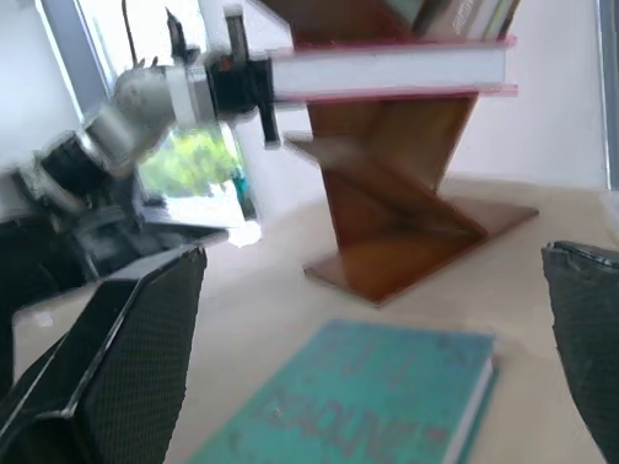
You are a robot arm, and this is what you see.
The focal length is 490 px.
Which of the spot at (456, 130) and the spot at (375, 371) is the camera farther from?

the spot at (456, 130)

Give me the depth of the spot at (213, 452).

342mm

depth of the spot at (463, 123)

531mm

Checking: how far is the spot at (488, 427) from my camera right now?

322mm

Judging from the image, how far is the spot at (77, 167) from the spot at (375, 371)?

324mm

